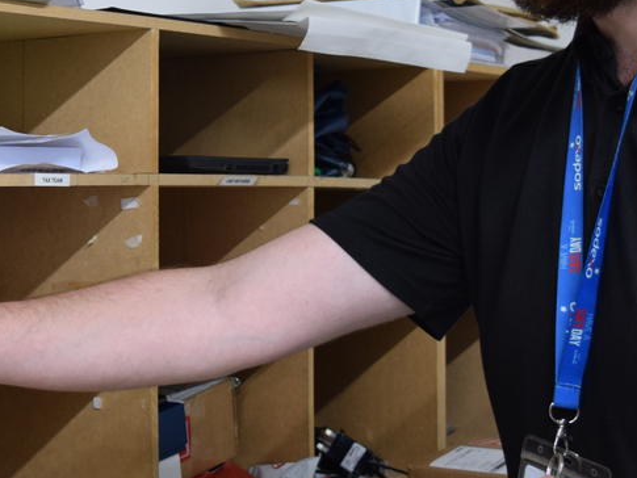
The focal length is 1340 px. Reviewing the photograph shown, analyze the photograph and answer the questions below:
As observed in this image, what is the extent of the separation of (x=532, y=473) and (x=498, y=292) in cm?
20

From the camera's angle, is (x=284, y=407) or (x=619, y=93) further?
(x=284, y=407)

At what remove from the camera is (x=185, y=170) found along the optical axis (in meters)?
2.27

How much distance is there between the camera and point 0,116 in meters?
2.27

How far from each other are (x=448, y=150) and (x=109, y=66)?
720 mm

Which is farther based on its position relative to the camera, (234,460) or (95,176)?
(234,460)

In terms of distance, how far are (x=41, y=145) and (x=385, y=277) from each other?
62 cm

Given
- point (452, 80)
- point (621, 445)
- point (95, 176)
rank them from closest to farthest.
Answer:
point (621, 445), point (95, 176), point (452, 80)

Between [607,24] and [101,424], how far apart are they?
1.14 metres

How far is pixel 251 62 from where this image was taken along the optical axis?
2598mm

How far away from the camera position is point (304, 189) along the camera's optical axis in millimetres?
2552

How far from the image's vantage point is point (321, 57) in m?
2.75

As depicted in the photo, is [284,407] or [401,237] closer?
[401,237]

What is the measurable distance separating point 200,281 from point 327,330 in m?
0.17

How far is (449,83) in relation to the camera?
125 inches

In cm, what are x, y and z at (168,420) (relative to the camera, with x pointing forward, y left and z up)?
(236, 26, -32)

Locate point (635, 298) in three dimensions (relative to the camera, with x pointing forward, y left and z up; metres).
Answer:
(1.33, -0.30, -0.05)

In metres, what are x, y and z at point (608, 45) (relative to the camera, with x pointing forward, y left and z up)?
(1.43, -0.30, 0.20)

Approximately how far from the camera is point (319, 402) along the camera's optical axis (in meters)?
3.07

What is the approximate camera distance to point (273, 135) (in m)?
2.57

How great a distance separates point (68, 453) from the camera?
2.23 meters

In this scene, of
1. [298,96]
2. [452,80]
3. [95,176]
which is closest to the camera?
[95,176]

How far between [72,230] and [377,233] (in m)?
0.73
